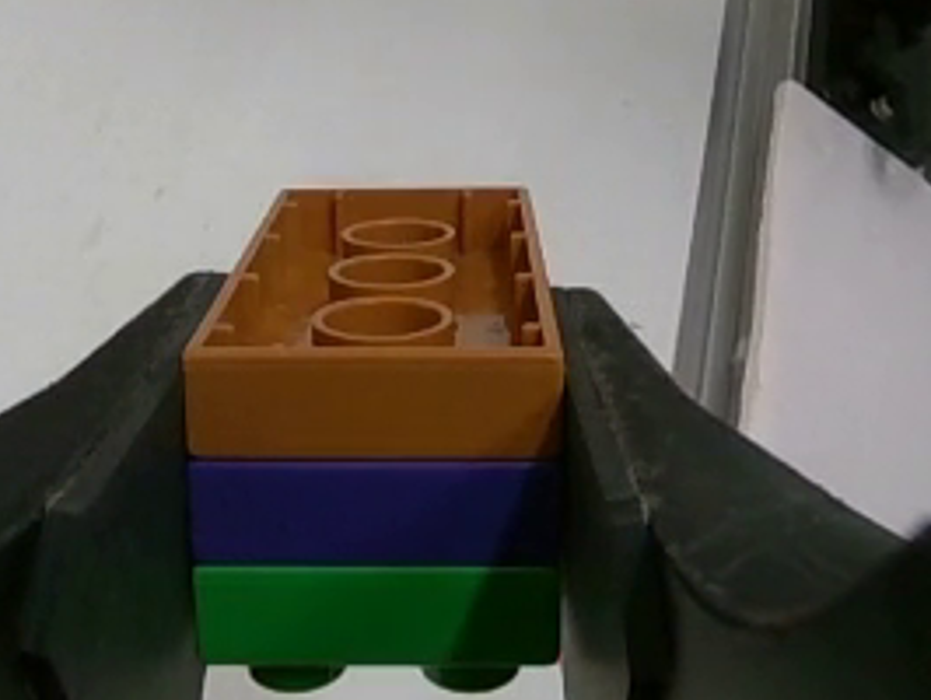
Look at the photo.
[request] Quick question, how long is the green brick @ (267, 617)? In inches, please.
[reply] 1.2 inches.
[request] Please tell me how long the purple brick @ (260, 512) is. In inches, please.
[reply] 1.2 inches.
